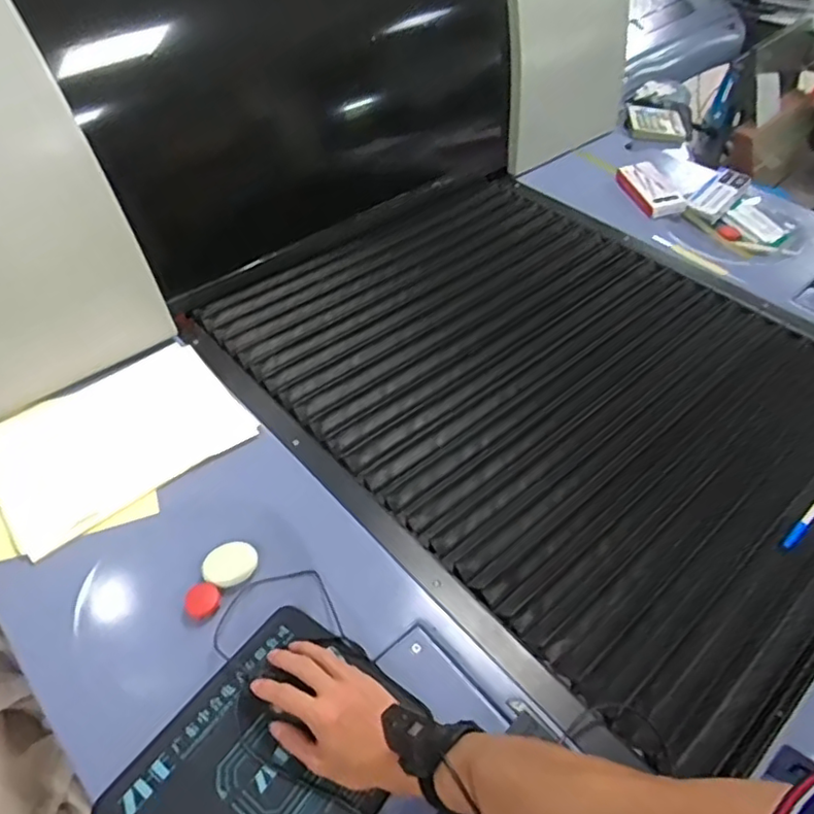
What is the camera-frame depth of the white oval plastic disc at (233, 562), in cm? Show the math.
Edge pixels: (201, 564), (258, 564)
Physical span parallel to the image plane ≈ 6.7 cm
Span in the image = 258 − 201 = 57 px
Focal length ≈ 620 px
Distance from the camera = focal length × physical span ÷ span in the image = 620 × 6.7 ÷ 57 = 72.9 cm
